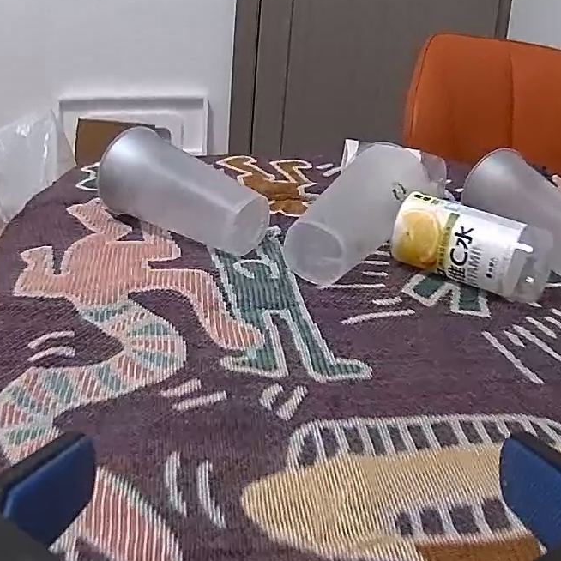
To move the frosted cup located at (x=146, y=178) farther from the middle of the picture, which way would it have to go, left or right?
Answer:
left
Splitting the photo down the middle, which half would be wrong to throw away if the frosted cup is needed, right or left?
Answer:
left
